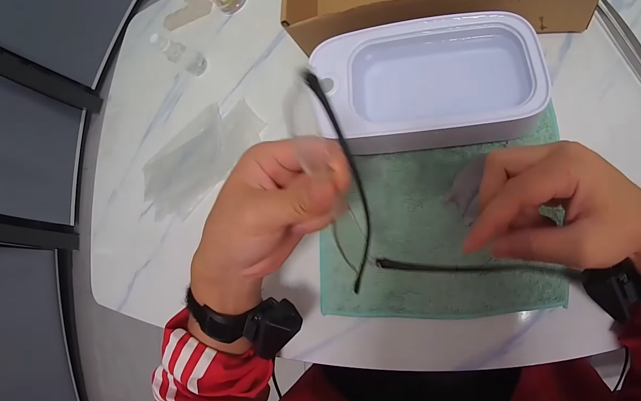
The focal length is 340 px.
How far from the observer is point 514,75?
249 millimetres

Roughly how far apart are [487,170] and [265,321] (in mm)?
208

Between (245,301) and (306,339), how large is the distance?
10.7 cm

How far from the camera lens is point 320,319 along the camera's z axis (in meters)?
0.337

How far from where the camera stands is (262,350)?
29.1 cm

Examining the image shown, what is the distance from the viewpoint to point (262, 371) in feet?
1.004

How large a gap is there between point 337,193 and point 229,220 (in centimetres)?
7.4

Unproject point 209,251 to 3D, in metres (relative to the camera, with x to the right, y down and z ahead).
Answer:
(-0.079, 0.037, 0.229)

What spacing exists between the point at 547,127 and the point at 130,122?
0.609m

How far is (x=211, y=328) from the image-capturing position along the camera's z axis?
274 millimetres

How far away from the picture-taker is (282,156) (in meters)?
0.224

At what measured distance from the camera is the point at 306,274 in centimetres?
35.2

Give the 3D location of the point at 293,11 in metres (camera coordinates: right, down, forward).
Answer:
(-0.036, -0.232, 0.365)

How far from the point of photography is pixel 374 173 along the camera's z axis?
33.0 centimetres

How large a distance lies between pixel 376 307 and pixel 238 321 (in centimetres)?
13.1

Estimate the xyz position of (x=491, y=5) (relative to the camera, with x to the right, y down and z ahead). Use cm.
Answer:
(15.3, -17.3, 23.4)

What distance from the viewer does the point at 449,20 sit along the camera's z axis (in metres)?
0.249
